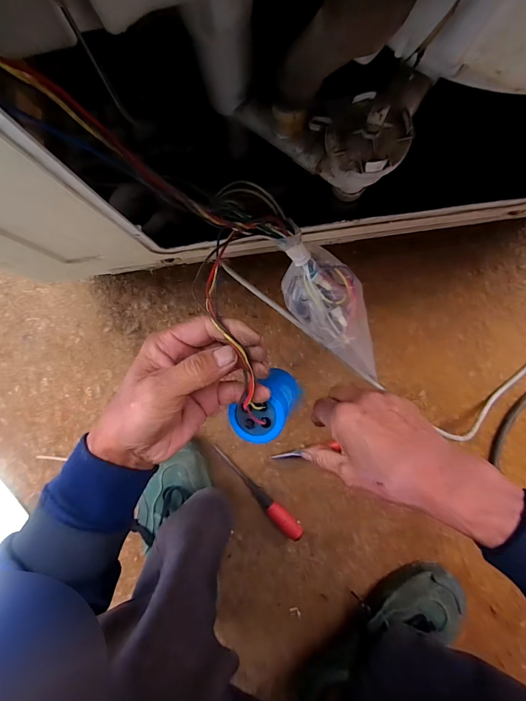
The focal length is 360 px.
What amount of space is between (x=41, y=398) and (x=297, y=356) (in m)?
0.399

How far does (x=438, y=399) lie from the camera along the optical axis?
514mm

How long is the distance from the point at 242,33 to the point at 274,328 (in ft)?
1.095

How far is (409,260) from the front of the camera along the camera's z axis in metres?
0.505

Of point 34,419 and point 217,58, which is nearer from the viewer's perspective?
point 217,58

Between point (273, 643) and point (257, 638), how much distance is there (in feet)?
0.078

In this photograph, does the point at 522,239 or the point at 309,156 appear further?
the point at 522,239

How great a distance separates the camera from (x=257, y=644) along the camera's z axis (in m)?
0.543

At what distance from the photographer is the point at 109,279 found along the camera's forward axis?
53.4cm

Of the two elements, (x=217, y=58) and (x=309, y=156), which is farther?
(x=309, y=156)

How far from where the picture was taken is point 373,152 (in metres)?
0.275

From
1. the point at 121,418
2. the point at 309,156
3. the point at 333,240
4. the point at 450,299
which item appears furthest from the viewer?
the point at 450,299

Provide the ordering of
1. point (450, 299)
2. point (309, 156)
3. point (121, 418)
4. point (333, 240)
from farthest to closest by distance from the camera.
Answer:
point (450, 299)
point (333, 240)
point (309, 156)
point (121, 418)

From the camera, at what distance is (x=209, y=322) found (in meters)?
0.272

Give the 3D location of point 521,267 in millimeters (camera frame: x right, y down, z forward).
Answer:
(352, -115, 508)

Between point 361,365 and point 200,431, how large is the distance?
0.261 m

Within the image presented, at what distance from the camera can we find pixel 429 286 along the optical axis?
1.672 feet

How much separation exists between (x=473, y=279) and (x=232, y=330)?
0.403 m

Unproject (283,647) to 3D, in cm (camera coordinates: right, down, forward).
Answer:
(2.7, 42.9, 54.0)

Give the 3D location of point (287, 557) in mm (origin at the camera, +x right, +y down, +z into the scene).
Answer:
(32, 291, 521)

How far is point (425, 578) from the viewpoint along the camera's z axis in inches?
18.98

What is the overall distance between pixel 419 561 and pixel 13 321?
0.690 m

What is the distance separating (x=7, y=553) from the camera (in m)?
0.273
